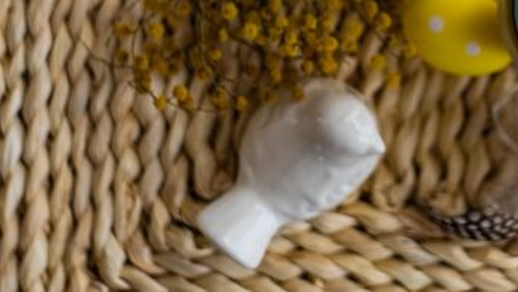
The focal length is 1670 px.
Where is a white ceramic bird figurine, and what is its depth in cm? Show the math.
Position in the image: (294, 167)
Endpoints: (216, 244), (362, 98)
Span in pixels = √((362 - 216)² + (244 - 98)²) = 206 px
True span ≈ 6.1 cm
Distance from the camera = focal length × true span / span in pixels = 1670 × 6.1 / 206 = 49.5 cm
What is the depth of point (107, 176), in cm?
50.5
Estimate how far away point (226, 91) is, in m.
0.505
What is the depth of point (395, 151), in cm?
51.2
